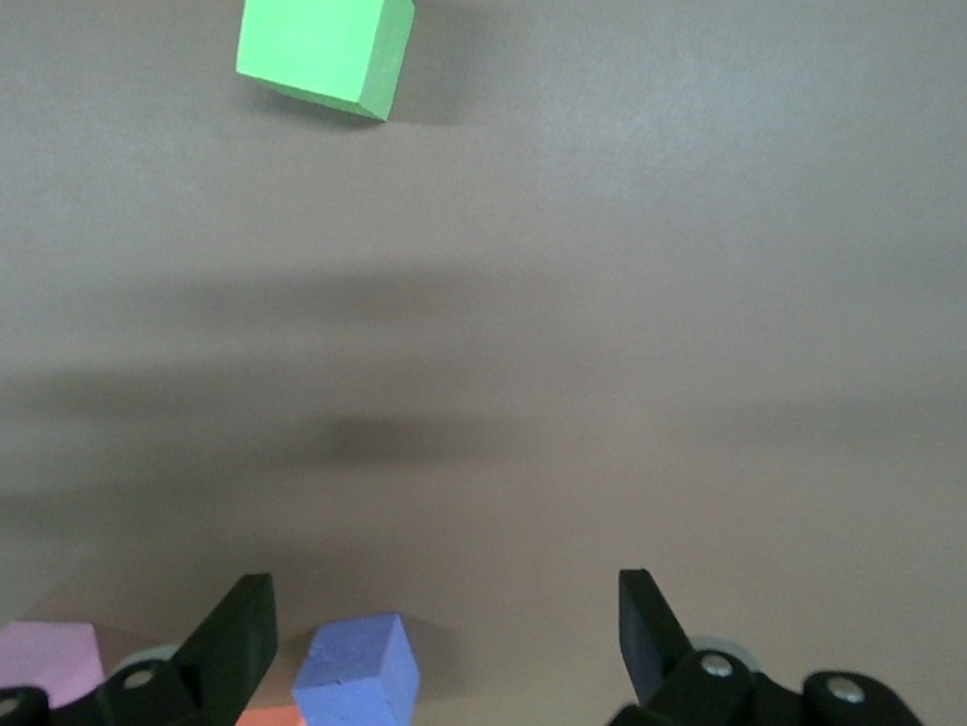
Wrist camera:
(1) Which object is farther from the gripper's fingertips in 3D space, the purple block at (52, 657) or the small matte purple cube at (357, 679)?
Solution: The purple block
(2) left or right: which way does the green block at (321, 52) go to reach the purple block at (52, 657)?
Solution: Left
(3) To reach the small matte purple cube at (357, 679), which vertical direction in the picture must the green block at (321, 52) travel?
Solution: Down
